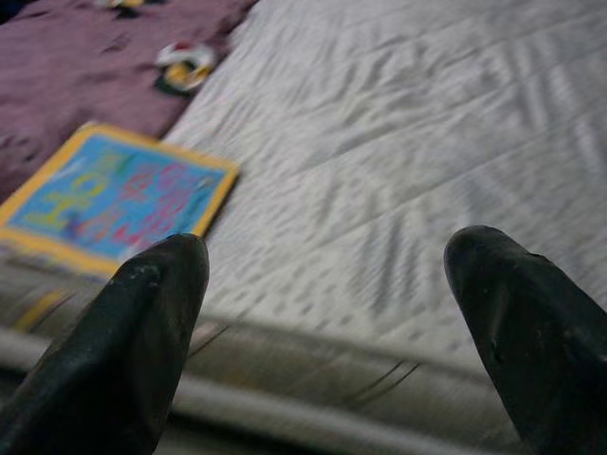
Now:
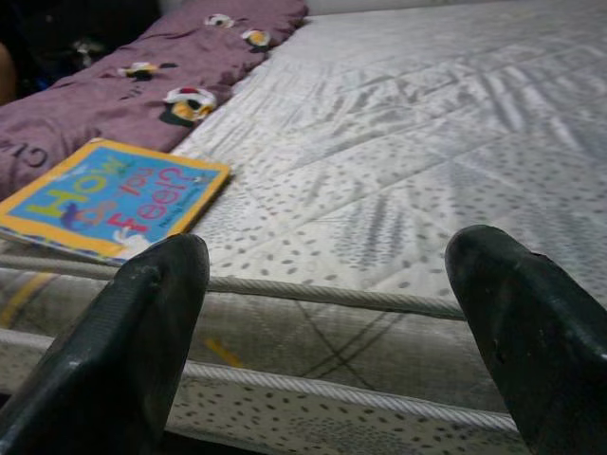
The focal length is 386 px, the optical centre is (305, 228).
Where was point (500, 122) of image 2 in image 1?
[522, 121]
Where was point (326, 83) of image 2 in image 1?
[337, 41]
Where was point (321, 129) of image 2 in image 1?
[332, 112]
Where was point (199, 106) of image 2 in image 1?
[196, 67]
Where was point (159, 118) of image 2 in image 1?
[153, 85]
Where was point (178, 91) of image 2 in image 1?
[173, 48]
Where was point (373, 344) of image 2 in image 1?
[384, 393]
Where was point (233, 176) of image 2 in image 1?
[240, 176]
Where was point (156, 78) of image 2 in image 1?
[143, 16]
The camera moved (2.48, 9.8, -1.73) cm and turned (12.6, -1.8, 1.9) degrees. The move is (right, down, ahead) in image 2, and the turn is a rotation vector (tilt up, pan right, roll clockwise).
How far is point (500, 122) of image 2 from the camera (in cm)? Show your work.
In image 1: (522, 121)
Lens distortion: small
Corrected for the turn = (522, 121) rotated by (-12.6, 1.8, -1.9) degrees = (527, 200)
Disparity in y = 200 - 122 = 78 px
Pixels from centre = 200 - 228 = -28 px
Depth = (focal length * move down - pixels from centre * move ahead) / disparity = (386 * 9.8 - (-28) * (-1.73)) / 78 = (3782.8 - 48.44) / 78 = 3734.36 / 78 = 47.9 cm
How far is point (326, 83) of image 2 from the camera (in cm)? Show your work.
In image 1: (337, 41)
Lens distortion: small
Corrected for the turn = (337, 41) rotated by (-12.6, 1.8, -1.9) degrees = (342, 136)
Disparity in y = 136 - 83 = 53 px
Pixels from centre = 136 - 228 = -92 px
Depth = (focal length * move down - pixels from centre * move ahead) / disparity = (386 * 9.8 - (-92) * (-1.73)) / 53 = (3782.8 - 159.16) / 53 = 3623.64 / 53 = 68.4 cm
